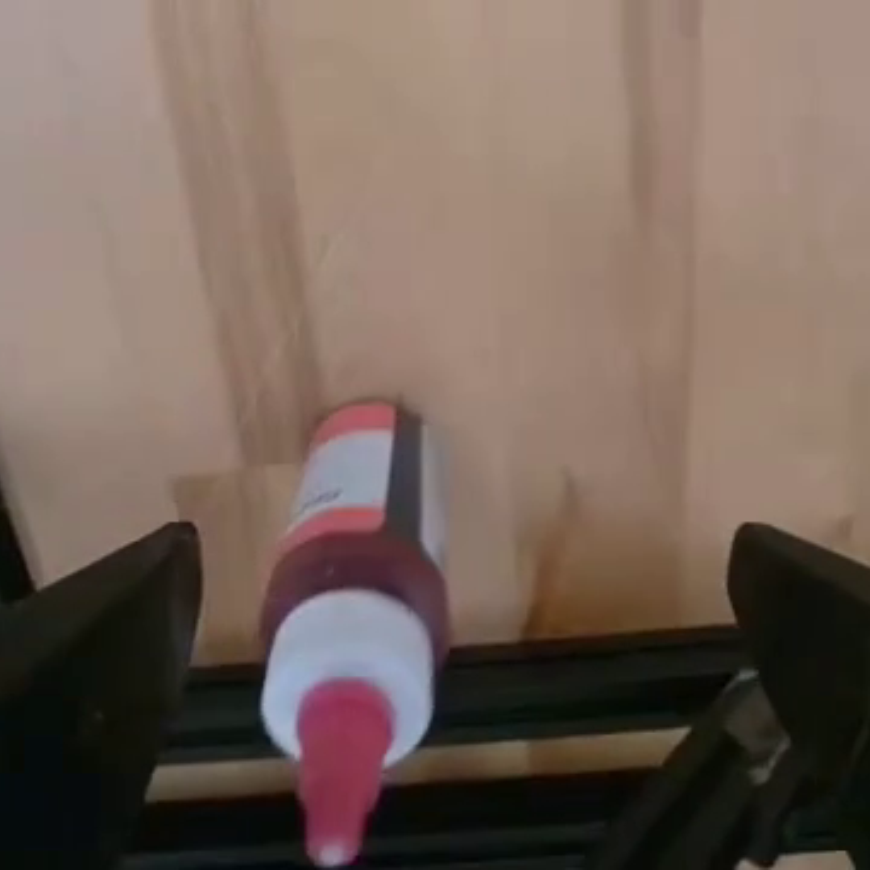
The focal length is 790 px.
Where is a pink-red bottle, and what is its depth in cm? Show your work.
Location: (354, 615)
Endpoints: (262, 633), (445, 633)
Span in the image = 445 − 262 = 183 px
Actual span ≈ 3.1 cm
Depth = focal length × actual span / span in the image = 790 × 3.1 / 183 = 13.4 cm
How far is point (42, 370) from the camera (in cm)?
20.0
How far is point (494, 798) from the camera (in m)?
0.242
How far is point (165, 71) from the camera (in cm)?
17.2
